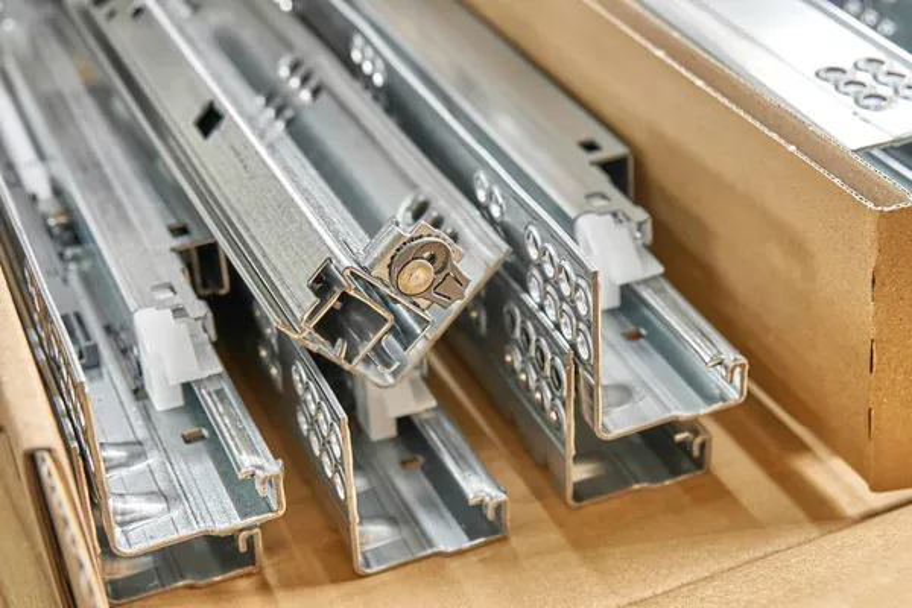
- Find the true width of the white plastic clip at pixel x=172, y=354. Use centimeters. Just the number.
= 1.8
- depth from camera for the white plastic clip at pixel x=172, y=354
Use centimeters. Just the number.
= 56.8
